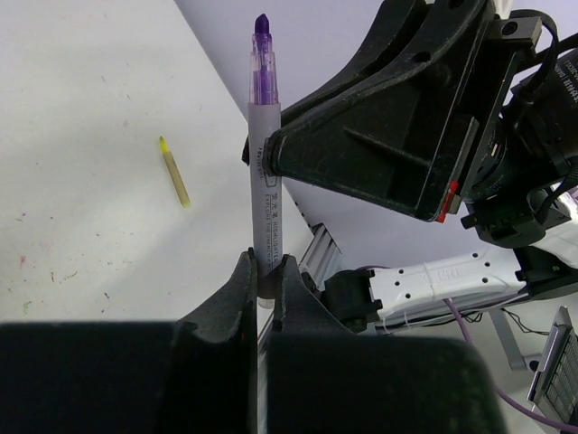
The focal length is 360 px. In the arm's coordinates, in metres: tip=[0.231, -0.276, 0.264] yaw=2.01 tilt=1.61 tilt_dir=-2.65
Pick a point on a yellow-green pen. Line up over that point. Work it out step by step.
Yellow-green pen: pixel (179, 185)
Where the gripper would land: (14, 380)
Offset right in the image: about 0.069 m
Offset up in the image: about 0.271 m
Image right, in the arm's axes = (cos(yaw), sin(yaw)) = (cos(2.01), sin(2.01)) = (-0.425, 0.905)
Image up, in the arm's axes = (-sin(yaw), cos(yaw)) = (-0.905, -0.425)
Move = offset right * image right + offset up * image up = 0.069 * (-0.425, 0.905) + 0.271 * (-0.905, -0.425) = (-0.275, -0.053) m
Goal = tip + move = (0.231, -0.276) + (-0.275, -0.053) = (-0.044, -0.329) m
Length of the move = sqrt((-0.275)^2 + (-0.053)^2) = 0.280 m
Lined up already (within 0.02 m)? 0.280 >= 0.02, so no
